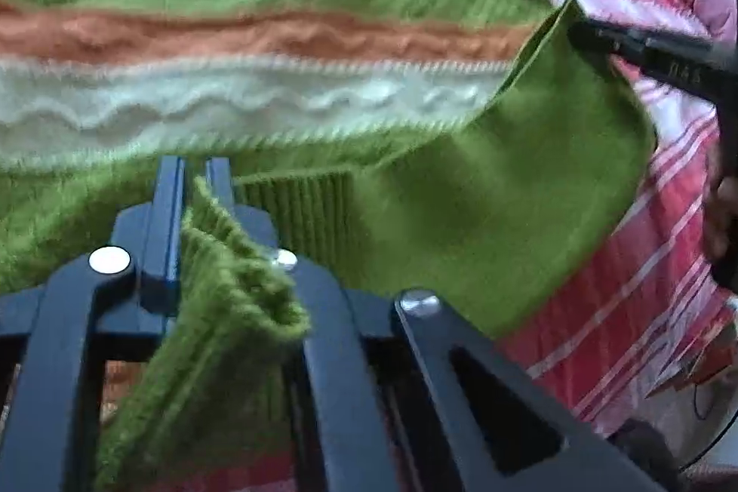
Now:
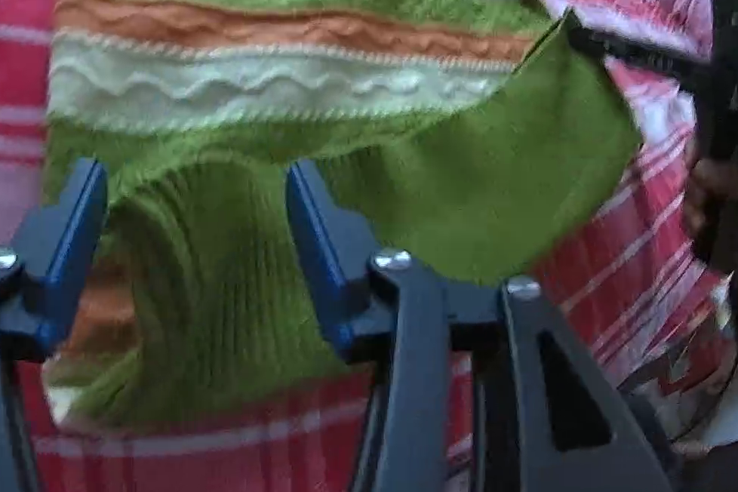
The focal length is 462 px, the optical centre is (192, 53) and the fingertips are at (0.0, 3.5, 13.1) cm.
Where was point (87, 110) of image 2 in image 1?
out of view
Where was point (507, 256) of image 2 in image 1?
[496, 308]
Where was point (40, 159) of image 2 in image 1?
out of view
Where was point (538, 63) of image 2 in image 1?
[537, 63]
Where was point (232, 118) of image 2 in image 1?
[145, 149]
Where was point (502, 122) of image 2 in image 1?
[496, 140]
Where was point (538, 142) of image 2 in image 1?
[539, 162]
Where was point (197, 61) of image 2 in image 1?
[111, 81]
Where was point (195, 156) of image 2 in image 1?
[94, 198]
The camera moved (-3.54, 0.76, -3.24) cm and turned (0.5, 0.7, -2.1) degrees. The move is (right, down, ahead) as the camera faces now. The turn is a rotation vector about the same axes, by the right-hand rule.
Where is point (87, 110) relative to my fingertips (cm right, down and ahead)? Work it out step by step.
Same point in image 1: out of view, so can't triangulate
Estimated depth ~ 17.2 cm
Right of the camera = (x - centre x) * depth / focal length = (87 - 192) * 17.2 / 462 = -3.9 cm
Down from the camera = (y - centre y) * depth / focal length = (110 - 53) * 17.2 / 462 = 2.1 cm
From the fingertips = (right, down, depth) - fingertips = (-3.9, 2.1, 17.2) - (0.0, 3.5, 13.1) = (-3.9, -1.4, 4.1) cm
Between the fingers? no
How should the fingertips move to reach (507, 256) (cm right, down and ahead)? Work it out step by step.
Same point in image 1: (496, 308)
Lens distortion: too large to triangulate
Estimated depth ~ 15.4 cm
Right of the camera ~ 13.9 cm
Down from the camera ~ 8.9 cm
From the fingertips = (right, down, depth) - fingertips = (13.9, 8.9, 15.4) - (0.0, 3.5, 13.1) = (13.9, 5.4, 2.3) cm
Between the fingers? no
